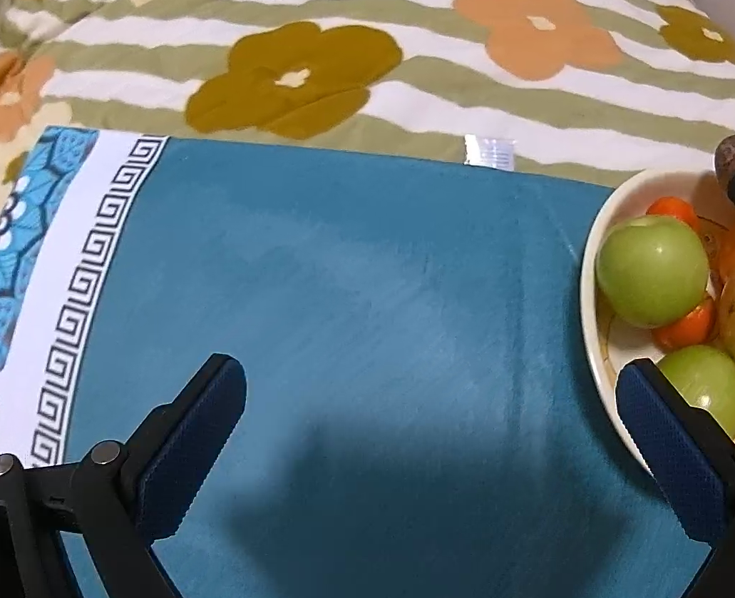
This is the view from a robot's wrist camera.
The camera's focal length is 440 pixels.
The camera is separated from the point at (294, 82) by 52 centimeters.
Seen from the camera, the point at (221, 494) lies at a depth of 18 centimeters.
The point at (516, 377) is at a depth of 20 centimeters.
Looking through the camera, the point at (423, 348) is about 21 centimeters away.
